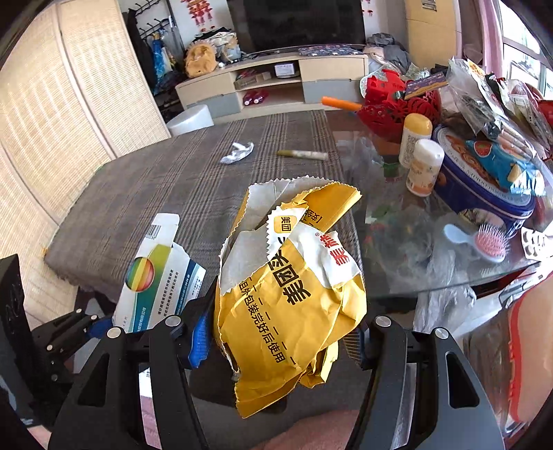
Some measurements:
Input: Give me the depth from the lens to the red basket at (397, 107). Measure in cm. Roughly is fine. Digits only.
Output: 29
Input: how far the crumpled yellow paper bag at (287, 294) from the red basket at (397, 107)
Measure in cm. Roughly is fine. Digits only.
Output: 38
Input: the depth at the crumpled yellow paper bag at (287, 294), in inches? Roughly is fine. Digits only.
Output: 3
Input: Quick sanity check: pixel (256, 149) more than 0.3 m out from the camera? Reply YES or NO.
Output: YES
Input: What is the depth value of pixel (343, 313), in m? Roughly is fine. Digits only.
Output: 0.07
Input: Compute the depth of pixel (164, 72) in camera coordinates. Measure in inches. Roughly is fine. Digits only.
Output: 57
